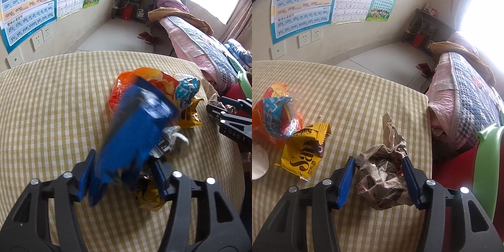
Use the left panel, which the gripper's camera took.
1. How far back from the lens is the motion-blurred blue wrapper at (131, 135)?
Looks like 8.1 cm.
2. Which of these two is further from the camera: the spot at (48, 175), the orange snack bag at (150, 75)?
The orange snack bag at (150, 75) lies farther out.
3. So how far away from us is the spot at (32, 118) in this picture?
Somewhere near 12.8 cm.
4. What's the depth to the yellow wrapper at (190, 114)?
Maybe 15.5 cm.
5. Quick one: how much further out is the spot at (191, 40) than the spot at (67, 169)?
It's 26.8 cm deeper.
